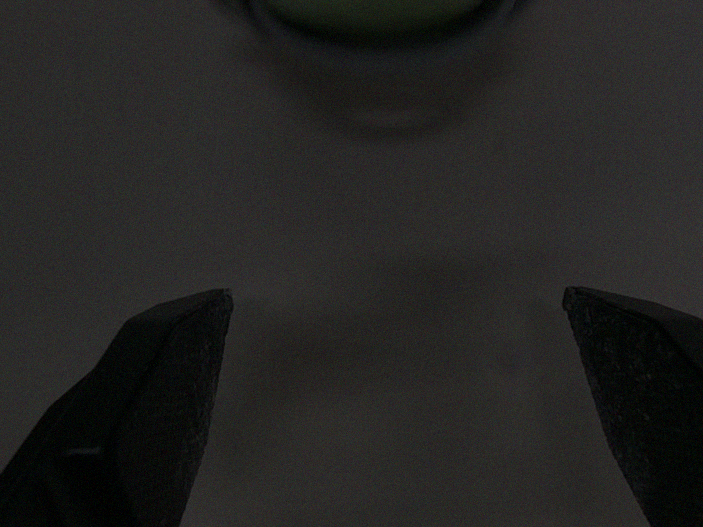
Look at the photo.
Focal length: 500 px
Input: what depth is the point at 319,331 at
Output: 0.117 m
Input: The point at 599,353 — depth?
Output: 0.089 m
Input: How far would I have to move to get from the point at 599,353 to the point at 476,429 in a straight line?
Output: 0.037 m
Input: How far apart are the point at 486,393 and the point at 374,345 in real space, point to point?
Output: 0.029 m
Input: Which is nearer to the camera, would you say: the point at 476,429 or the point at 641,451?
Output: The point at 641,451
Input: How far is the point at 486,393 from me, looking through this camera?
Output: 0.117 m
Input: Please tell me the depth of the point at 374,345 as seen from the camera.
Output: 0.118 m
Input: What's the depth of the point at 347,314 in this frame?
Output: 0.120 m
